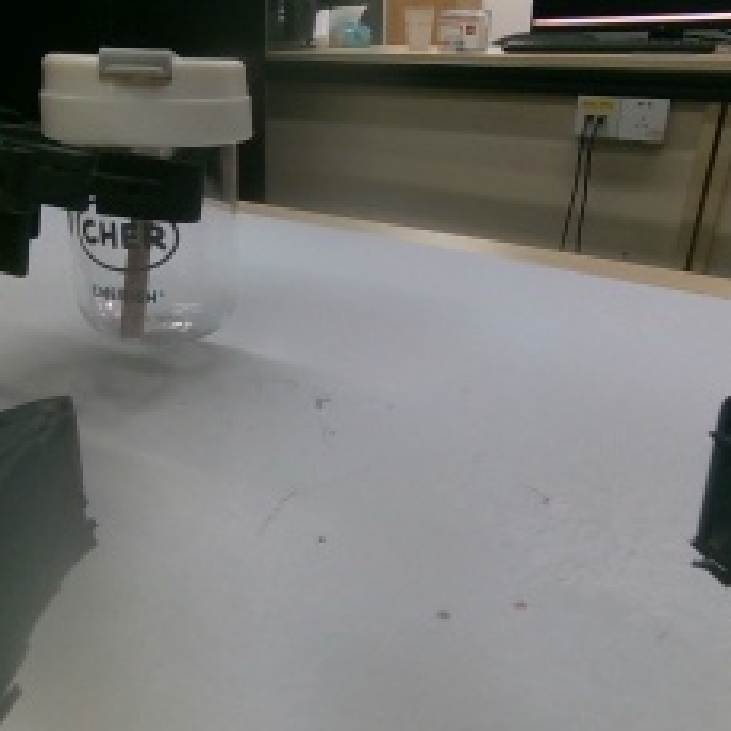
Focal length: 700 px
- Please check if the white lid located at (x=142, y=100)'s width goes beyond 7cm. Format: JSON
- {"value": false}
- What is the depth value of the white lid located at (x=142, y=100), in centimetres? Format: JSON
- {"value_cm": 25.2}
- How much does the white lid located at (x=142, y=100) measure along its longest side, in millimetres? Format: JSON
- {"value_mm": 77}
